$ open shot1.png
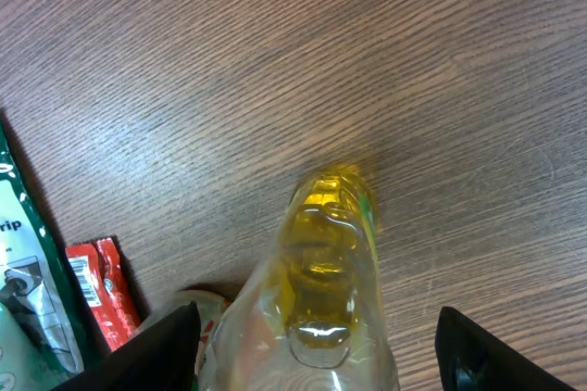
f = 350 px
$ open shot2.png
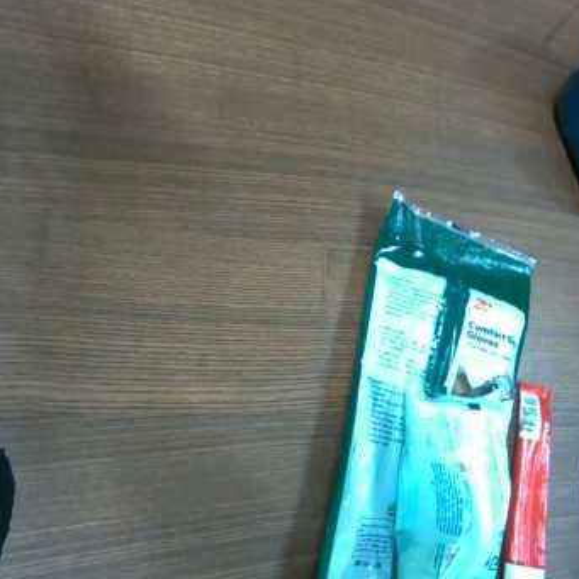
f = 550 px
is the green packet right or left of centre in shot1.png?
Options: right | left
left
